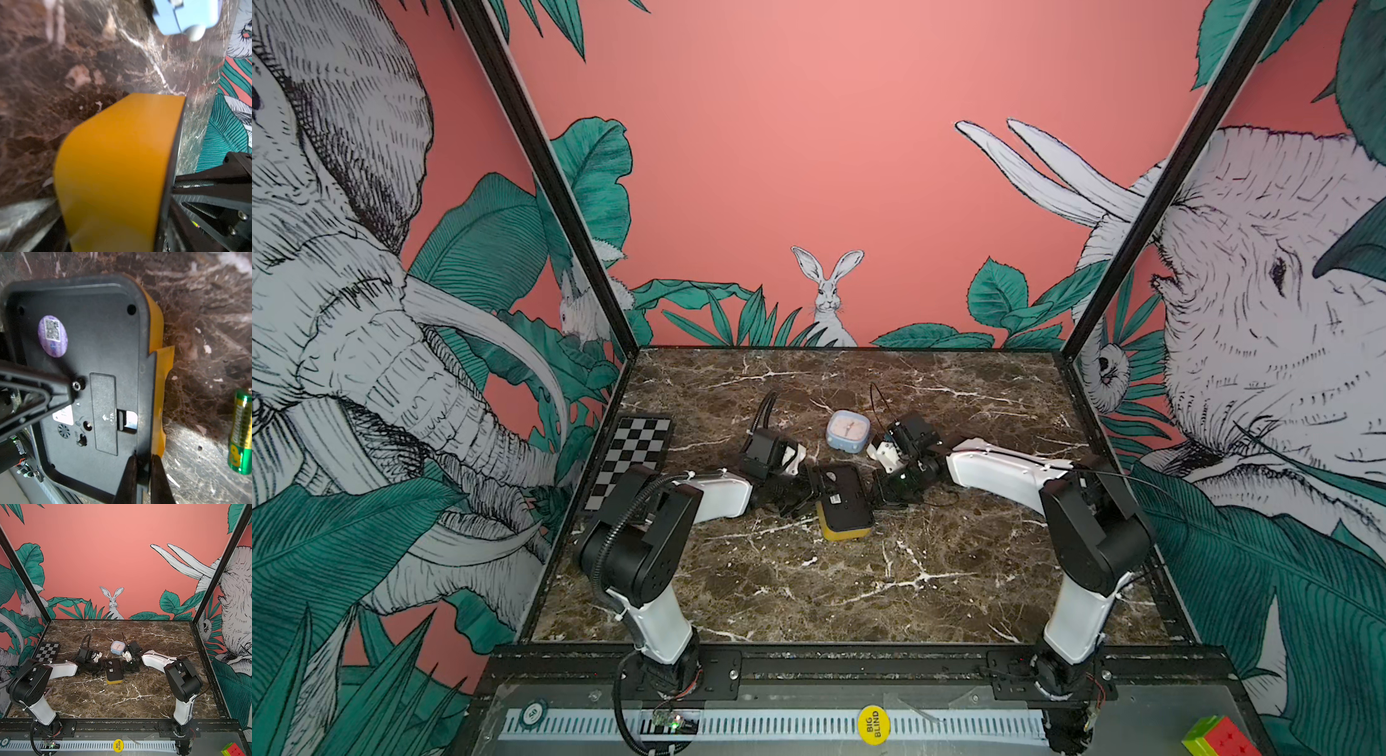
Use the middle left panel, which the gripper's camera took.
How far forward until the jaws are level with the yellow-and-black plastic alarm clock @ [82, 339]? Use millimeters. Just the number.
32
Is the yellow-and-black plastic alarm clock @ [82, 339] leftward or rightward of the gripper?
left
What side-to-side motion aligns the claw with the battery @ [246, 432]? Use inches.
right by 2.3
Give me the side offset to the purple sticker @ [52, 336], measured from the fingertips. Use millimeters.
left by 64
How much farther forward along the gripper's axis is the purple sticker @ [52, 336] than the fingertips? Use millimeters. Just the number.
39
